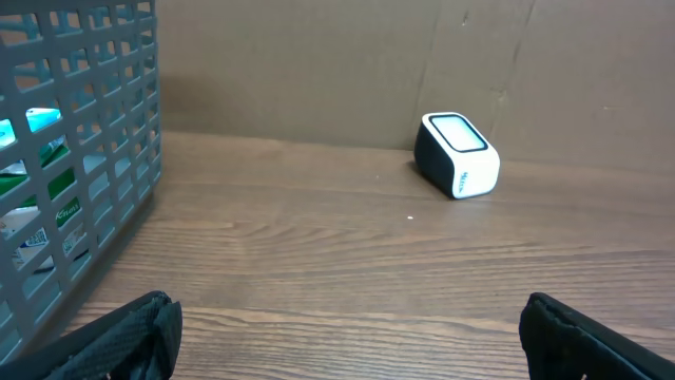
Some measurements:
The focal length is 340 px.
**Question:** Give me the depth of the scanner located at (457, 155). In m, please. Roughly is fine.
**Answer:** 0.48 m.

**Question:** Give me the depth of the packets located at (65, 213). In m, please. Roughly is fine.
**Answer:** 0.23 m.

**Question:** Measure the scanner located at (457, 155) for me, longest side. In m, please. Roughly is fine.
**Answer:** 0.15 m.

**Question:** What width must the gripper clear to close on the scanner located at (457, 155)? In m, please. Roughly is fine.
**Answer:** 0.10 m.

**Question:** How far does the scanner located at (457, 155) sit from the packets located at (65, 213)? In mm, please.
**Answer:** 432 mm.

